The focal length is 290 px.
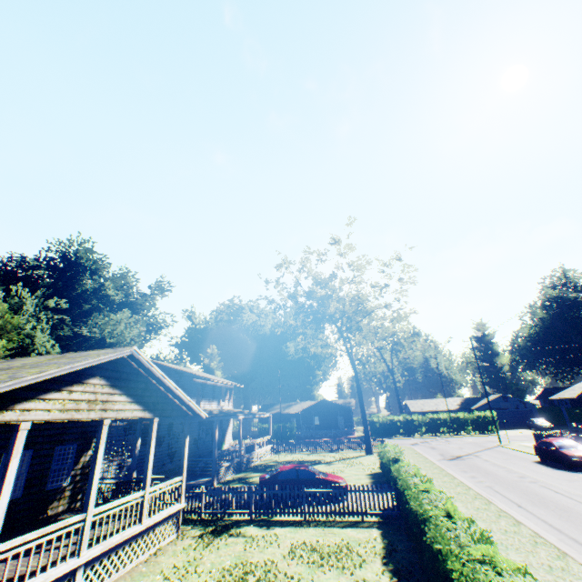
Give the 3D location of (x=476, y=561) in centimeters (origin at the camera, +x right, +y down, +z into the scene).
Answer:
(346, 503, 541)

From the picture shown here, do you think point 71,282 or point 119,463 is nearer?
point 119,463

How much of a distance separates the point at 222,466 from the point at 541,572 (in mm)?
18678

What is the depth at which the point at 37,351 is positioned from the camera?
102ft

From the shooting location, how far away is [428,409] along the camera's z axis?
59.5 m

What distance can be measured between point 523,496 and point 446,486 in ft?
11.6

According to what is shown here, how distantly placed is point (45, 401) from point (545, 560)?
572 inches

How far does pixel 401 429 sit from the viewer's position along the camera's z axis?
159ft

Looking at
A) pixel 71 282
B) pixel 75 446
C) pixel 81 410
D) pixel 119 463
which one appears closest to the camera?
pixel 81 410

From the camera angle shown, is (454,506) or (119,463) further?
(119,463)

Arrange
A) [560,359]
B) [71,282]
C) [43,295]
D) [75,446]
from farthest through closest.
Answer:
[560,359] > [71,282] > [43,295] > [75,446]

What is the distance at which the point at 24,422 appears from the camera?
6.89 metres

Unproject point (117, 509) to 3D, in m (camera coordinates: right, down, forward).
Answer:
(-5.50, 6.95, 9.24)

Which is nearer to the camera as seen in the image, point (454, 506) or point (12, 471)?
point (12, 471)

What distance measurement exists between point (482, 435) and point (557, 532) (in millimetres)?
38250

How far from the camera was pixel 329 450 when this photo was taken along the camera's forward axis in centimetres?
3419

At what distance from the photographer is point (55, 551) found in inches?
335

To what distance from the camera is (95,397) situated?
29.2ft

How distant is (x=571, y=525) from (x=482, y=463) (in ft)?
44.9

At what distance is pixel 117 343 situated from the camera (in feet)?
119

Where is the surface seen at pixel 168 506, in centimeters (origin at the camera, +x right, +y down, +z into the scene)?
(-489, 863, 1163)

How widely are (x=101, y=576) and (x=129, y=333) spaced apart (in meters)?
32.0

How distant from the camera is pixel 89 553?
8055mm
